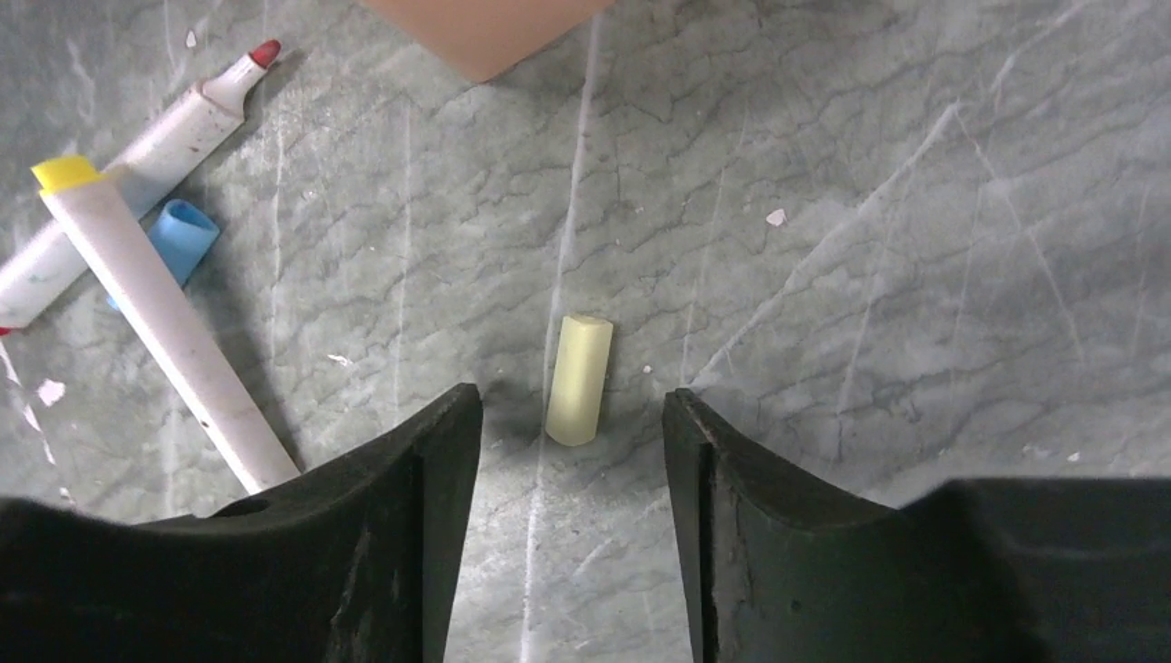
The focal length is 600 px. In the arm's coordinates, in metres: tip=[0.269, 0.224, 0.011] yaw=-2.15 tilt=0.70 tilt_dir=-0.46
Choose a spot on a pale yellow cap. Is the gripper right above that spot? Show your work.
Pale yellow cap: at (62, 173)
Where the gripper would land: (575, 400)
Error right in the picture ≈ -0.108 m
Error up in the picture ≈ 0.055 m
Picture right, in the arm's axes = (cos(yaw), sin(yaw)) = (cos(-2.15), sin(-2.15)) = (-0.547, -0.837)
Picture up, in the arm's axes = (-sin(yaw), cos(yaw)) = (0.837, -0.547)
Move = error right × picture right + error up × picture up = -0.108 × (-0.547, -0.837) + 0.055 × (0.837, -0.547) = (0.105, 0.060) m
Target = tip + move = (0.269, 0.224) + (0.105, 0.060) = (0.374, 0.284) m
Distance to move = √(0.105² + 0.060²) = 0.121 m
Lined up (within 0.02 m)? 0.121 ≥ 0.02, so no
